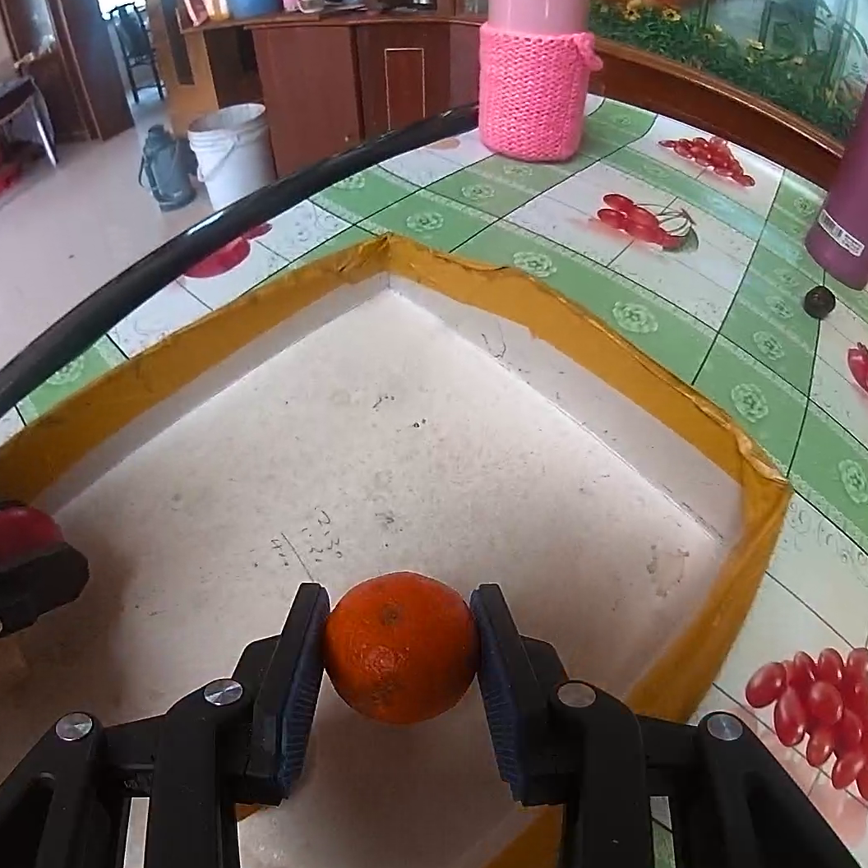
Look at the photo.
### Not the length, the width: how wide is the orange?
3.2 centimeters.

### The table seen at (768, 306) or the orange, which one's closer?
The orange.

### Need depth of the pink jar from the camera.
23.2 centimeters.

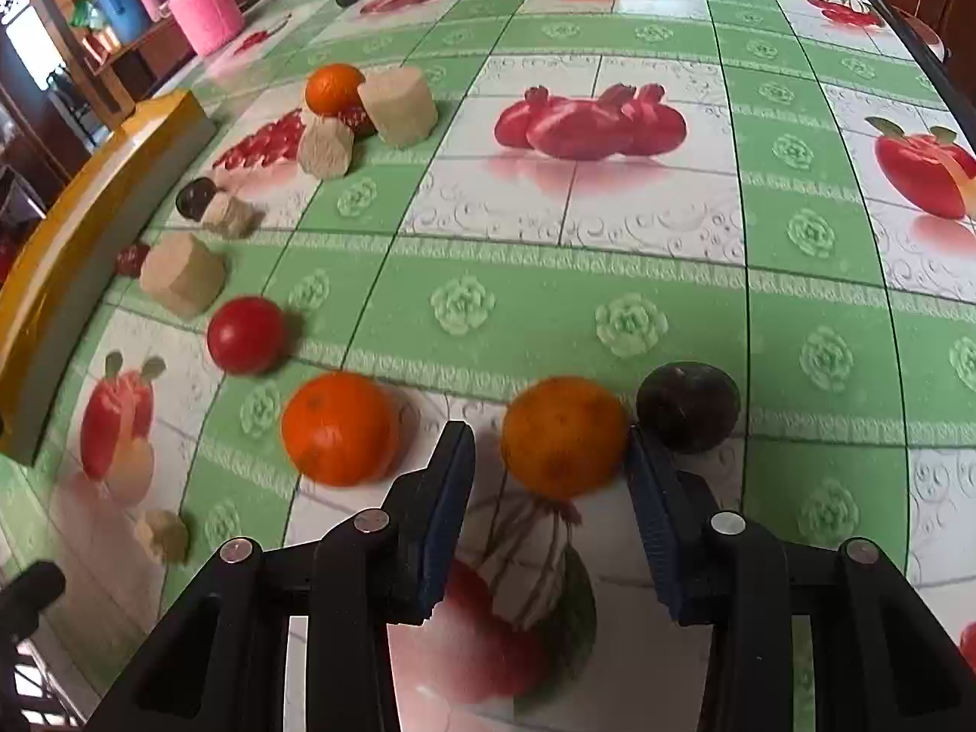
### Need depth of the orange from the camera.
10.3 centimeters.

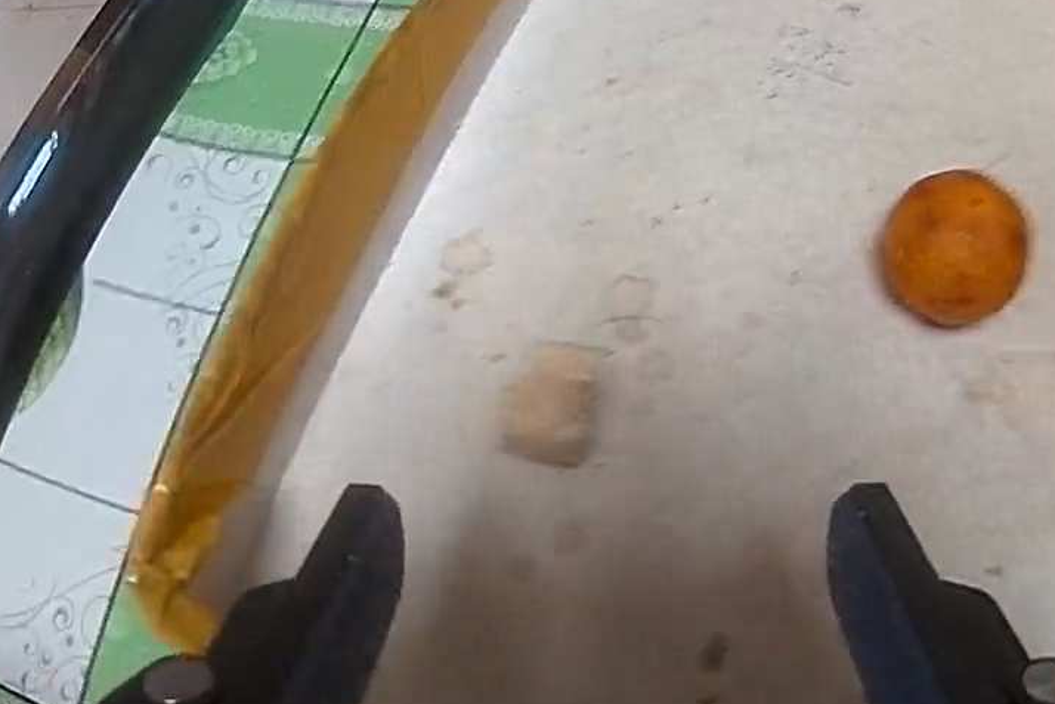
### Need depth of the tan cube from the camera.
17.4 centimeters.

